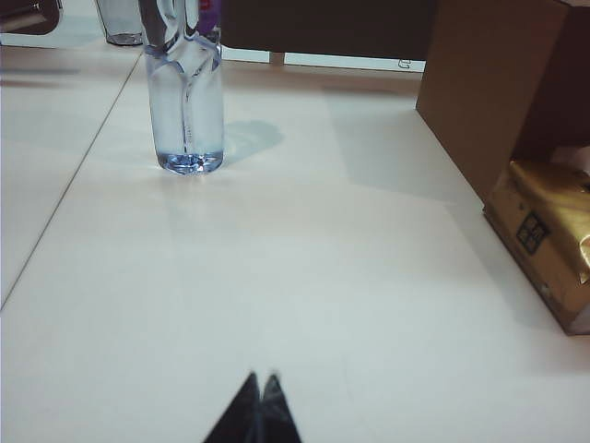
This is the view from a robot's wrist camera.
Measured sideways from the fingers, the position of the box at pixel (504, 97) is 18.0 cm right.
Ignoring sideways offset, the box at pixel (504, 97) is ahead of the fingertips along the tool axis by 30.7 cm.
